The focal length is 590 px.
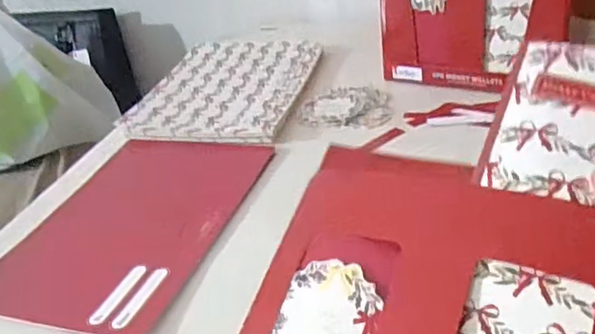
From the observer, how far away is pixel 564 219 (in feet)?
0.986

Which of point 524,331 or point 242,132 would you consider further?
point 242,132

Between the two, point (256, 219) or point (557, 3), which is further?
point (557, 3)

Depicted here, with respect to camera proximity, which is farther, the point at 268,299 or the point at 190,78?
the point at 190,78

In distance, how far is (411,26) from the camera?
2.179 feet

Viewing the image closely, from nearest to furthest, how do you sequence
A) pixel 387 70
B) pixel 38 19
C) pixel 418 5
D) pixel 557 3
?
pixel 557 3
pixel 418 5
pixel 387 70
pixel 38 19

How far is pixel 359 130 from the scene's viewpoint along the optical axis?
2.010 feet

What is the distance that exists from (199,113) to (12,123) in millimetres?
338

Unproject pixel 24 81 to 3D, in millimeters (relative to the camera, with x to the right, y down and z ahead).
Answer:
(-382, -119, 823)

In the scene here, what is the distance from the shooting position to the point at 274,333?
12.91 inches

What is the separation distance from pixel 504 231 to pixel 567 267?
34 mm

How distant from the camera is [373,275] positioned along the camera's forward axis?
325 mm

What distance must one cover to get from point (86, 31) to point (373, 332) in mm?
855

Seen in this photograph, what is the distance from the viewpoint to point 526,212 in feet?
1.013

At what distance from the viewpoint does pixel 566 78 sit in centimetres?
32.8

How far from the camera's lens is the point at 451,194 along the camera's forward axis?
33.4 centimetres

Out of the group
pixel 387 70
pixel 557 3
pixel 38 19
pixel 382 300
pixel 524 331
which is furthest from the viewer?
pixel 38 19

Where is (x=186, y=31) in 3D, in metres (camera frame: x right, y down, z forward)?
(-0.197, -0.241, 1.049)

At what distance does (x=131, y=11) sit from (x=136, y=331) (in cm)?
76.5

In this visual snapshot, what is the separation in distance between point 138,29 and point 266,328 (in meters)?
0.829

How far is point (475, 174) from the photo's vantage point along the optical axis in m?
0.333

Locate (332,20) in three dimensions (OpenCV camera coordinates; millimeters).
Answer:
(57, -234, 942)

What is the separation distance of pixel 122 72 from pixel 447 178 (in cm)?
82.7
